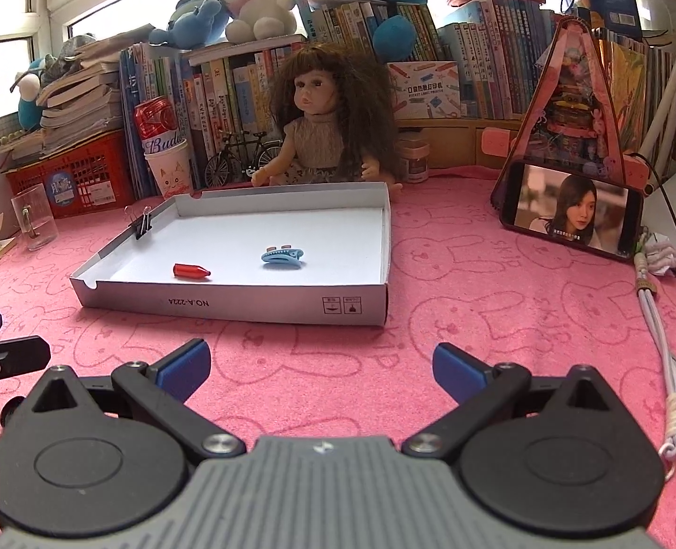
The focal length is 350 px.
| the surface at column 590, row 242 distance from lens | 30.7 cm |
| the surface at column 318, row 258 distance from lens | 34.3 cm |
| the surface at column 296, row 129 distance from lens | 48.4 cm |
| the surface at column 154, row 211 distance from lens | 41.9 cm |
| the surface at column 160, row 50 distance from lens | 49.6 cm |
